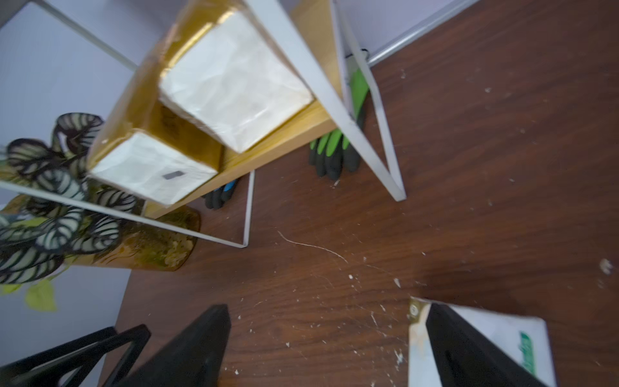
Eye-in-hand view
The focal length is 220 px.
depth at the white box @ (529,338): 5.7 in
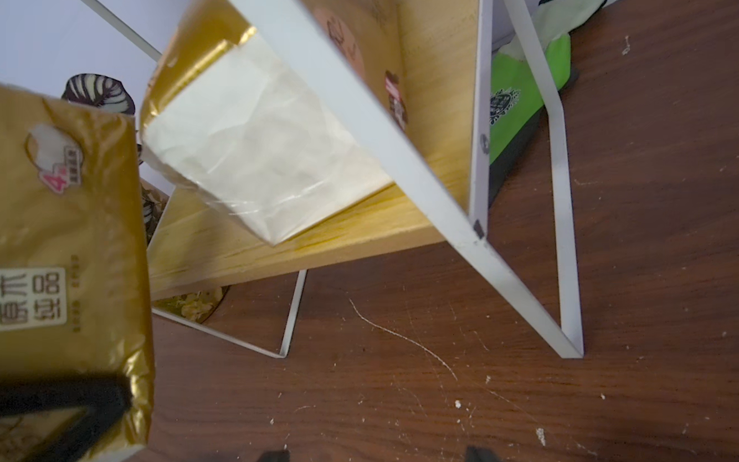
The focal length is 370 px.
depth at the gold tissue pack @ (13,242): 5.6 in
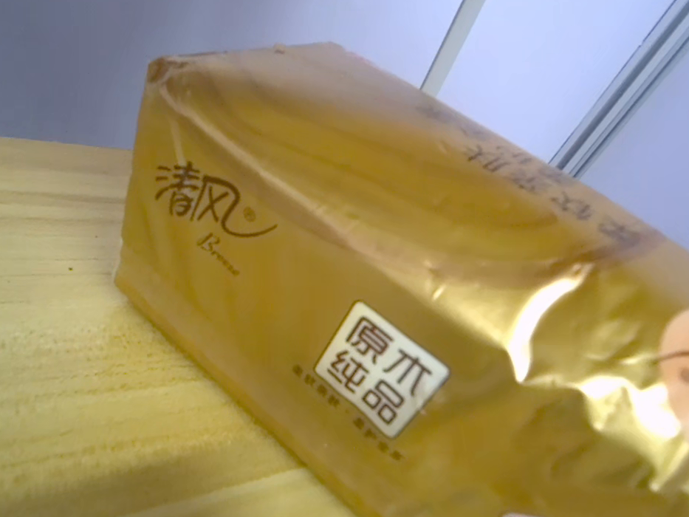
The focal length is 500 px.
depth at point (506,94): 21.0 in
